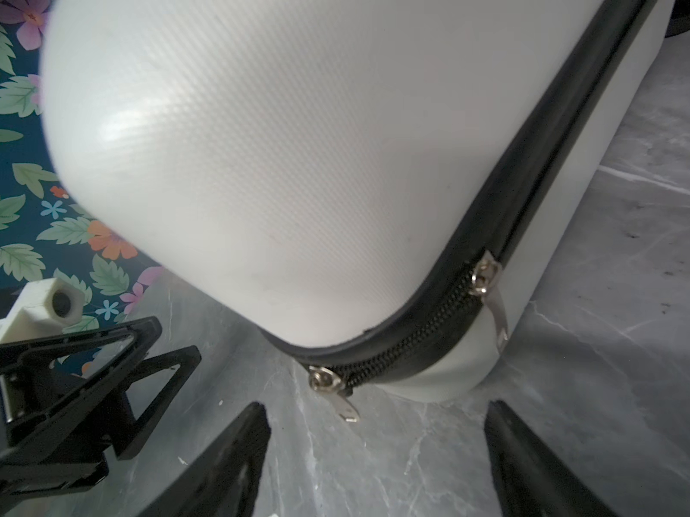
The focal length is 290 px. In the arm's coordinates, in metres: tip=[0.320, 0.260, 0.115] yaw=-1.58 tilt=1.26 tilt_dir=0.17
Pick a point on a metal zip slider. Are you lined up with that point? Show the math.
Metal zip slider: at (327, 383)
Where the gripper would land if lowered straight down: (460, 463)
Gap right in the picture ≈ -0.017 m
Gap up in the picture ≈ 0.011 m
Picture right, in the arm's axes = (cos(yaw), sin(yaw)) = (cos(-1.58), sin(-1.58)) = (-0.009, -1.000)
Picture up, in the arm's axes = (-sin(yaw), cos(yaw)) = (1.000, -0.009)
Move = gap right × picture right + gap up × picture up = -0.017 × (-0.009, -1.000) + 0.011 × (1.000, -0.009) = (0.011, 0.017) m
Goal = tip + move = (0.320, 0.260) + (0.011, 0.017) = (0.331, 0.277) m
Length of the move = √(0.011² + 0.017²) = 0.02025 m
Lined up (within 0.02 m)? 0.02025 ≥ 0.02, so no
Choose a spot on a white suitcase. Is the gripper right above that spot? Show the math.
White suitcase: at (284, 142)
Where the gripper would land if lowered straight down: (460, 463)
Gap right in the picture ≈ 0.023 m (measured in the arm's xy plane; from this camera angle, the point appears left of the landing spot)
Gap up in the picture ≈ 0.024 m
Picture right, in the arm's axes = (cos(yaw), sin(yaw)) = (cos(-1.58), sin(-1.58)) = (-0.009, -1.000)
Picture up, in the arm's axes = (-sin(yaw), cos(yaw)) = (1.000, -0.009)
Move = gap right × picture right + gap up × picture up = 0.023 × (-0.009, -1.000) + 0.024 × (1.000, -0.009) = (0.024, -0.023) m
Goal = tip + move = (0.320, 0.260) + (0.024, -0.023) = (0.344, 0.237) m
Length of the move = √(0.024² + (-0.023)²) = 0.033 m
Lined up (within 0.02 m)? 0.033 ≥ 0.02, so no
